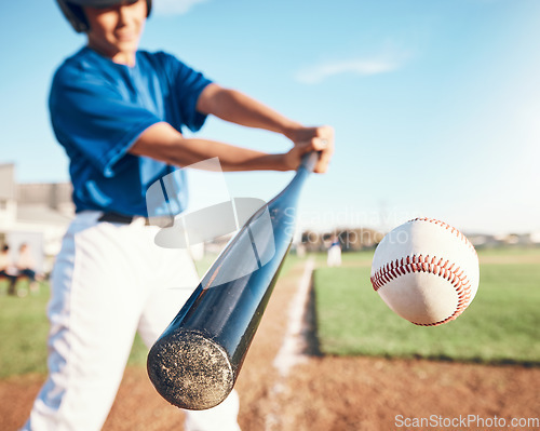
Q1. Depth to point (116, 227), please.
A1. 1027 mm

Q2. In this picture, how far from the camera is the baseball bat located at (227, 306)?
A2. 719 mm

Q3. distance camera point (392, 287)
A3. 1074 mm

